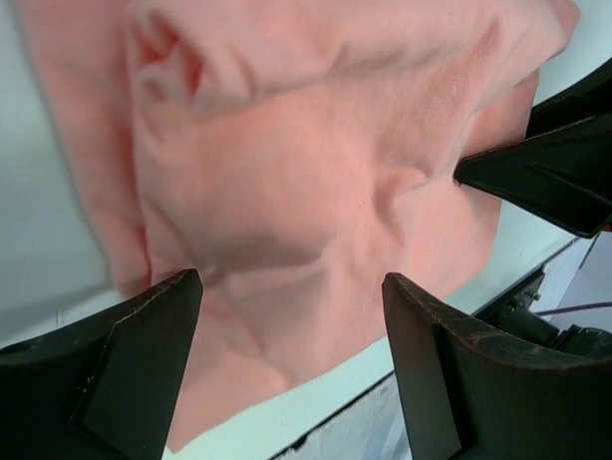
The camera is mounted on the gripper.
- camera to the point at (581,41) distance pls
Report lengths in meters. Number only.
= 0.295
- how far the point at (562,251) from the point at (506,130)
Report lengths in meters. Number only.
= 0.434
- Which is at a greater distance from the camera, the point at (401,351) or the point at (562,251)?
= point at (562,251)
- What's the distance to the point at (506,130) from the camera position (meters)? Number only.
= 0.221
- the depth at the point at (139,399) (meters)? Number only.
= 0.097
